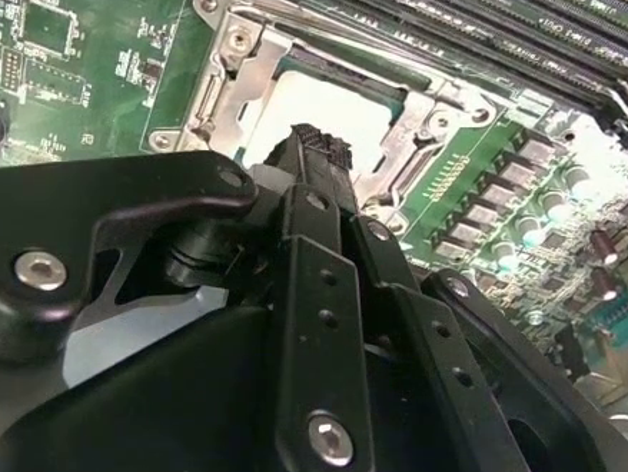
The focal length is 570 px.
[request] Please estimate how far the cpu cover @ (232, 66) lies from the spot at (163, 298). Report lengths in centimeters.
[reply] Approx. 9.5 cm.
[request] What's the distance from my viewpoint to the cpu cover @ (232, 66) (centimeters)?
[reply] Approx. 17.4 cm.
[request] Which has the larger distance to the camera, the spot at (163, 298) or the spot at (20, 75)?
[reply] The spot at (20, 75).
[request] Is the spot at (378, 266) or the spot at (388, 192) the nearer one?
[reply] The spot at (378, 266).
